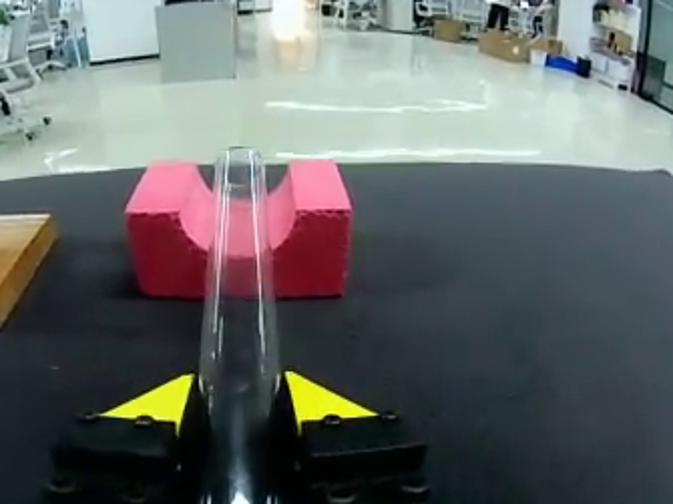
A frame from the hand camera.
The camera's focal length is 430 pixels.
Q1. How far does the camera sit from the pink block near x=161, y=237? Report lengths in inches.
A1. 5.4in

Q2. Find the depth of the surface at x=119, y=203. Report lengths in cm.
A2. 20.8cm

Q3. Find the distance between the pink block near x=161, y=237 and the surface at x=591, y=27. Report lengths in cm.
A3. 638.3cm

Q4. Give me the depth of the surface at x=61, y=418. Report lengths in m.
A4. 0.103m

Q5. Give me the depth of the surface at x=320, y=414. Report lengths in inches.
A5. 3.5in

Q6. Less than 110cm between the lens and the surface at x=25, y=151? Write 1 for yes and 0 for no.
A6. 0

